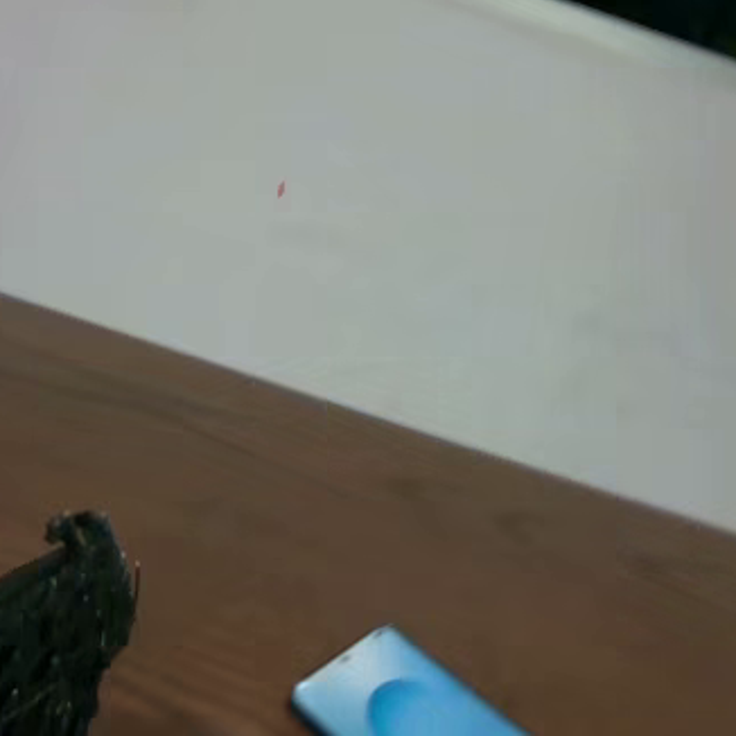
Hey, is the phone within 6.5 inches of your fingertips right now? No
